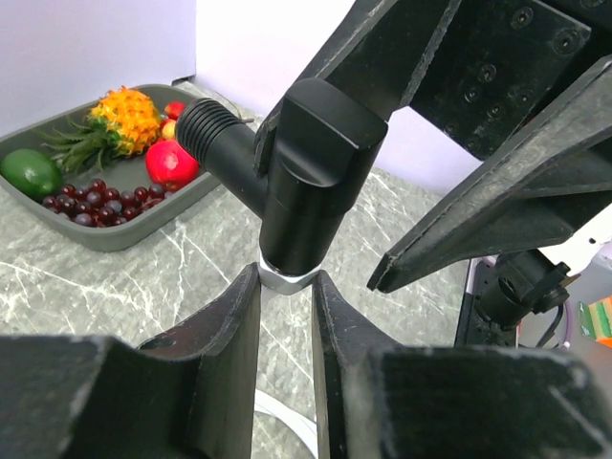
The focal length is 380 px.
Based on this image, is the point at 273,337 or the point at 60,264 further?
the point at 60,264

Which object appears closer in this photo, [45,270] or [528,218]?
[528,218]

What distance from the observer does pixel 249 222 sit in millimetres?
598

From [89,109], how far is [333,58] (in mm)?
637

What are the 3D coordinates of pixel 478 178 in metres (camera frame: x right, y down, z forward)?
(0.039, -0.012, 0.084)

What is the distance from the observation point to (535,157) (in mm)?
80

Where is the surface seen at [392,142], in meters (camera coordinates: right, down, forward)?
(0.184, -0.188, 0.784)

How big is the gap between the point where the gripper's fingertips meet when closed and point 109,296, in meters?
0.396

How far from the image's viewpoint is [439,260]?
94 mm

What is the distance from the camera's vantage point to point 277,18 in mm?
733

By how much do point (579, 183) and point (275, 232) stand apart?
83 millimetres

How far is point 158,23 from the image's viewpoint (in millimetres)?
726

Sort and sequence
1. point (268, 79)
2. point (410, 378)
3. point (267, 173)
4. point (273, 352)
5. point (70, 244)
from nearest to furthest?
1. point (410, 378)
2. point (273, 352)
3. point (267, 173)
4. point (70, 244)
5. point (268, 79)

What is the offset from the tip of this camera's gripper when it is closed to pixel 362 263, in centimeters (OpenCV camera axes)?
(9.7, 3.2, 44.1)

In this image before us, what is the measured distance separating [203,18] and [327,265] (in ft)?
2.015

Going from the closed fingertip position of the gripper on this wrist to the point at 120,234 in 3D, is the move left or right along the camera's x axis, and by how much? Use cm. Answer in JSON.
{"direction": "left", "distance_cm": 22.6}

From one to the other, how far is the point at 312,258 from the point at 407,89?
72 millimetres

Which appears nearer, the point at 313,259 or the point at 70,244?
the point at 313,259

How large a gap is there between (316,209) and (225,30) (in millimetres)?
838

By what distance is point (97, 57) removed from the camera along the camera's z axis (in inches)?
25.45

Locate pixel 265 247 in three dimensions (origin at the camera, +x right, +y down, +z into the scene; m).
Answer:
(-0.013, 0.005, 0.119)

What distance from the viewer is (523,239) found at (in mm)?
115

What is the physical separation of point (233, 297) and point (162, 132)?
59.1 centimetres

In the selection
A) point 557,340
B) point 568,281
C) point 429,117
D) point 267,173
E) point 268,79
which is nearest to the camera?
point 267,173

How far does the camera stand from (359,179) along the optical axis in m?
0.089

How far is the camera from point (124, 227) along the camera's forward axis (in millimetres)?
461

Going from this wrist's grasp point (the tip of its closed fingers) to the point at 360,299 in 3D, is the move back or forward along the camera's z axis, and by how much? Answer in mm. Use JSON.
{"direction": "forward", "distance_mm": 392}
